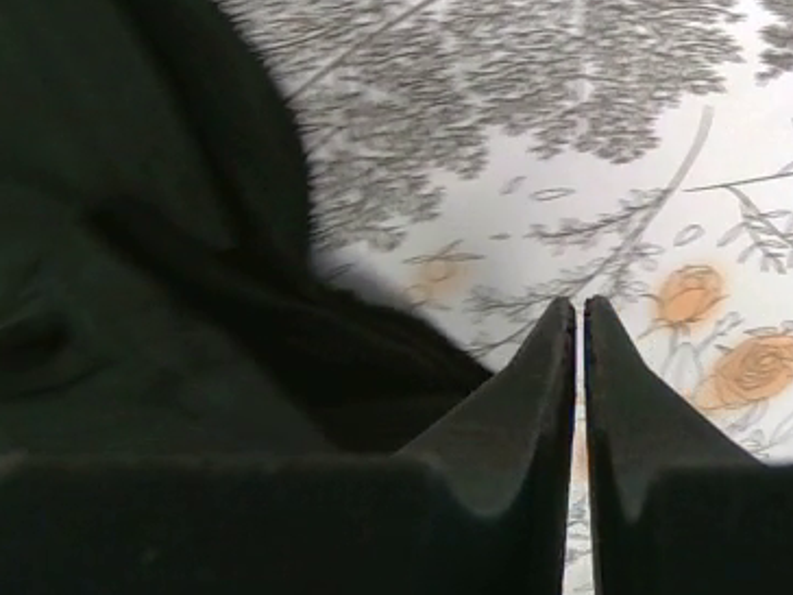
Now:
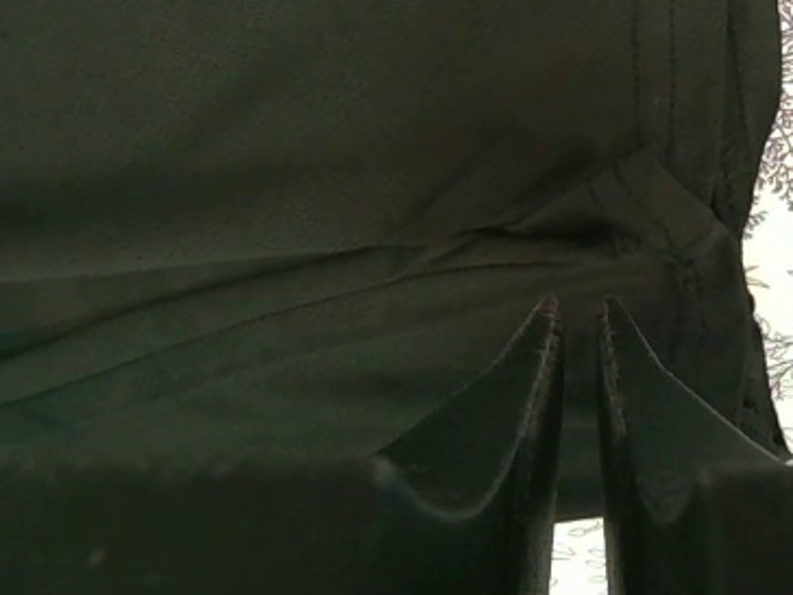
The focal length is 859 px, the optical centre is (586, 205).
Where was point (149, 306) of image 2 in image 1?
out of view
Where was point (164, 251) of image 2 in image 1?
out of view
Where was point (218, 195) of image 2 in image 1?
out of view
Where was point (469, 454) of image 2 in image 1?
on the gripper
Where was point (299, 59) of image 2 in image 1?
out of view
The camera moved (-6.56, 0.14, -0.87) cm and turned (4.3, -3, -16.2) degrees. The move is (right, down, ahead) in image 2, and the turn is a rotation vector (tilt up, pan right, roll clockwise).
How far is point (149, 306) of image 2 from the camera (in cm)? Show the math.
In image 1: out of view, so can't triangulate
Depth by eye ~ 21.0 cm
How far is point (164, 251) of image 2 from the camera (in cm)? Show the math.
In image 1: out of view, so can't triangulate
Depth by eye ~ 19.8 cm
